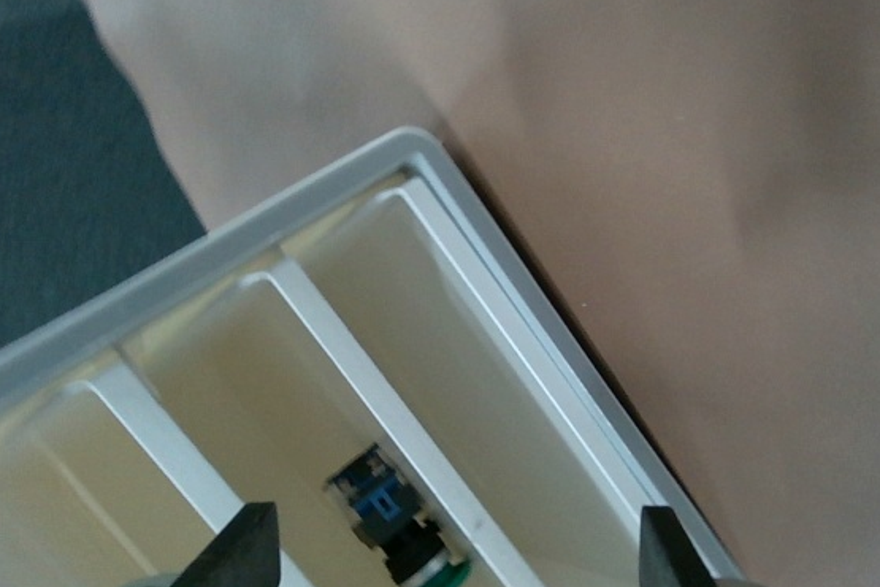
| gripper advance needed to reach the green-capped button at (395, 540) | 10cm |
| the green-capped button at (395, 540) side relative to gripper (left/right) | Left |
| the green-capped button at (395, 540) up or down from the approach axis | Down |
